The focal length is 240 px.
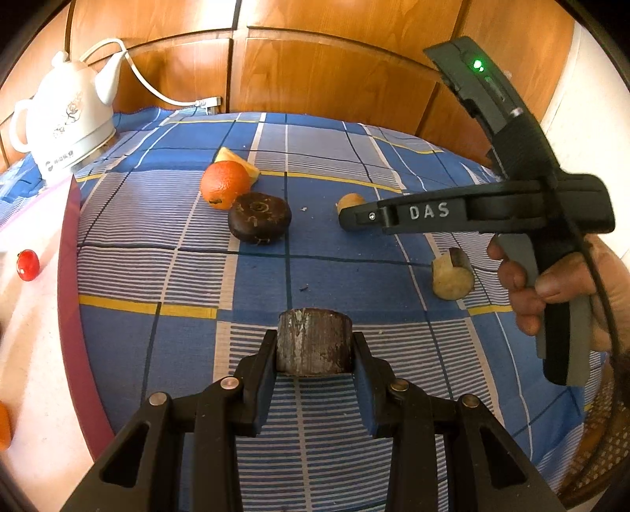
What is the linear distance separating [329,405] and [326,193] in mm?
179

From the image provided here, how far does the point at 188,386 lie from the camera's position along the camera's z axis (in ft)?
0.321

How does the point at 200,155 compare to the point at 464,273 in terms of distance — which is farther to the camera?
the point at 200,155

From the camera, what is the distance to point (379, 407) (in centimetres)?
6.9

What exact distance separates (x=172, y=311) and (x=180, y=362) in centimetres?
3.1

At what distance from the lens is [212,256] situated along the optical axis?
0.149 meters

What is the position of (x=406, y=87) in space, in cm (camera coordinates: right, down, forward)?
(17.9, -36.0, 33.4)

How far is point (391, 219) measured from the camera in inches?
4.21

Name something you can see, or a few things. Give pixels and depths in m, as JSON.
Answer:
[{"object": "dark round chunk", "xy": [314, 342], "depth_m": 0.094}]

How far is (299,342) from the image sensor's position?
0.311 ft

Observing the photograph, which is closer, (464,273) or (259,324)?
(259,324)

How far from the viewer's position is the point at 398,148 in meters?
0.340

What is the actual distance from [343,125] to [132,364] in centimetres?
40.9

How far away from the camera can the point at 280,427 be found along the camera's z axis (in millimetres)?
96

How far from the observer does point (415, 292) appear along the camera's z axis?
166 millimetres

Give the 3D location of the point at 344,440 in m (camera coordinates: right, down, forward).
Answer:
(0.015, 0.080, 0.097)

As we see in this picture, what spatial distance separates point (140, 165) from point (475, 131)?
649 millimetres

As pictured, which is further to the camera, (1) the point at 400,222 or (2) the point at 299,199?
(2) the point at 299,199
